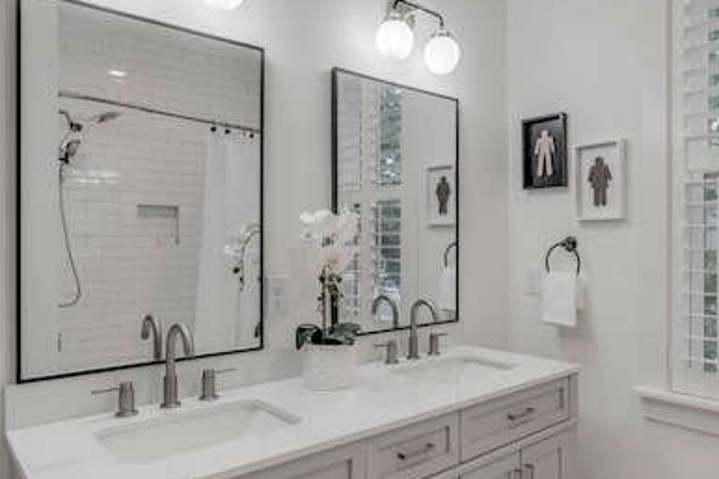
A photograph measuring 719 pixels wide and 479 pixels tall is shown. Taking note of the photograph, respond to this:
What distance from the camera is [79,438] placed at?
4.44ft

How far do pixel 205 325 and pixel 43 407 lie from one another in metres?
0.43

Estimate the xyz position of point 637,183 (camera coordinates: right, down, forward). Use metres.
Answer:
(1.05, -0.21, 2.07)

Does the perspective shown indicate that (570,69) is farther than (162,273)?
Yes

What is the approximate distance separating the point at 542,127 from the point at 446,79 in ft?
1.52

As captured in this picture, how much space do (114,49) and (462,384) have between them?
4.44ft

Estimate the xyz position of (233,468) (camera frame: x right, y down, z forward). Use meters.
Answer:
(-0.24, 0.44, 1.14)

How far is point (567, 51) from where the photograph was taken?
7.64 ft

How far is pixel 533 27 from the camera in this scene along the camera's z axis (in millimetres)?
2474

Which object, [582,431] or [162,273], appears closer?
[162,273]

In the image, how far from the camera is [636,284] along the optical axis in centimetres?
207

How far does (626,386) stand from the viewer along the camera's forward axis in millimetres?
2129

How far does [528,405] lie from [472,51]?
59.8 inches

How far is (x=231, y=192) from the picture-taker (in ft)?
5.77

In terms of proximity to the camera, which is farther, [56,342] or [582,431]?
[582,431]

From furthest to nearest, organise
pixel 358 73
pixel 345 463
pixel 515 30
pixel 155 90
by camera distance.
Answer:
1. pixel 515 30
2. pixel 358 73
3. pixel 155 90
4. pixel 345 463

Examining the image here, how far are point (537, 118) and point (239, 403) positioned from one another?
167 cm

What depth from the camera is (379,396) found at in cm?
164

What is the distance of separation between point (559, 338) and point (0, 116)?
6.71 feet

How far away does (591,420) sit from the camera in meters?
2.26

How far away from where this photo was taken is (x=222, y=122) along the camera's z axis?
1744mm

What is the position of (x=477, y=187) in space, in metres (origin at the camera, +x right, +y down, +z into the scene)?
(0.53, -0.23, 2.48)

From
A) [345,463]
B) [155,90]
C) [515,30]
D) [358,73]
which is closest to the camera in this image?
[345,463]
